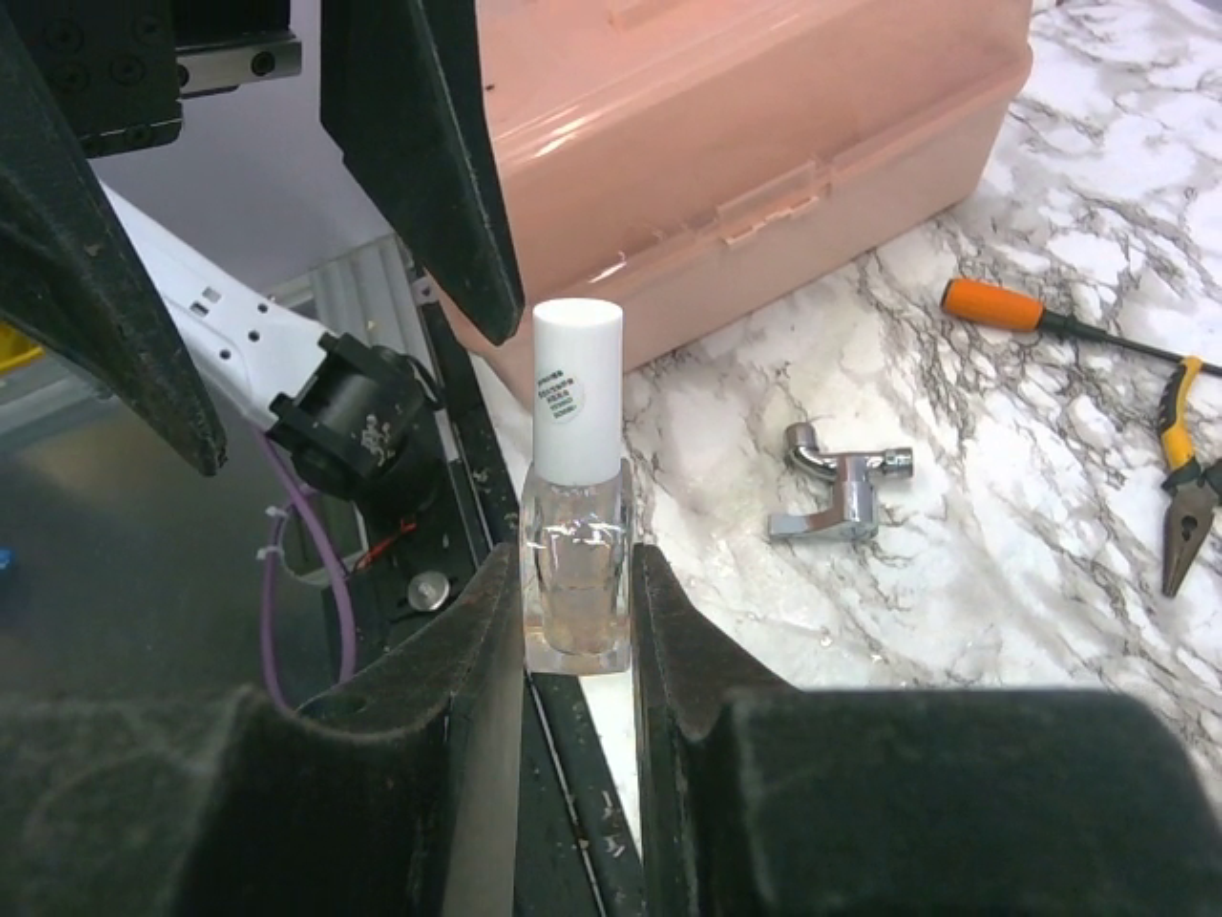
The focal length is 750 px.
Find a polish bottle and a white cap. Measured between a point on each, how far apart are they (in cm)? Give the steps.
Polish bottle: at (575, 530), depth ≈ 13.1 cm
White cap: at (579, 333), depth ≈ 12.2 cm
Difference across the image ≈ 3.3 cm
Depth difference = 13.1 - 12.2 = 0.9 cm
Distance = sqrt(difference across the image^2 + depth difference^2) = sqrt(3.3^2 + 0.9^2) = 3.4 cm
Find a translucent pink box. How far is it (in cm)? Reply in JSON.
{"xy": [701, 153], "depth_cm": 43.9}
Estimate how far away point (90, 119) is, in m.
0.148
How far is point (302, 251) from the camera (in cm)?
70.3
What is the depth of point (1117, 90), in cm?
61.7
